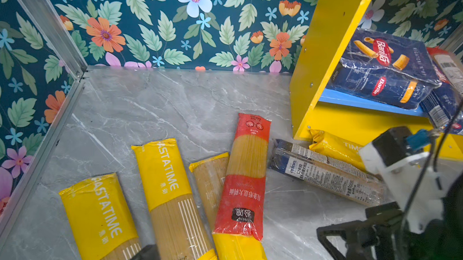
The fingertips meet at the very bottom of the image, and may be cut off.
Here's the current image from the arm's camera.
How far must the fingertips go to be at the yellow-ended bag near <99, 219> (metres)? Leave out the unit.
0.346
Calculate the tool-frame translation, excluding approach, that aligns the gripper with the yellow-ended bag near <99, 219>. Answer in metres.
0.253 to the left / 0.157 down
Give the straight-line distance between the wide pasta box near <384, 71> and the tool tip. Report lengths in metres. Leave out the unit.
0.393
